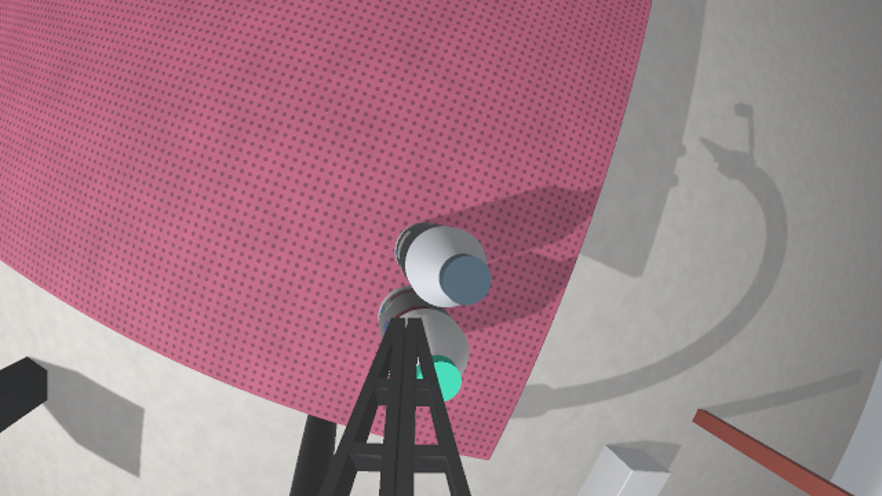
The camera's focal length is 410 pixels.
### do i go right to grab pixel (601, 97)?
yep

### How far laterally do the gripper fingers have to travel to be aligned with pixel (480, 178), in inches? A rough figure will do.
right: 2 in

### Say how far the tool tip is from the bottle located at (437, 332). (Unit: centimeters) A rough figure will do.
16 cm

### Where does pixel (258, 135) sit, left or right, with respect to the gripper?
left

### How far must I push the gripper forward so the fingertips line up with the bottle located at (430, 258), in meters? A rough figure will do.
0.12 m

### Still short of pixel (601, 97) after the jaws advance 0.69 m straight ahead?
nope

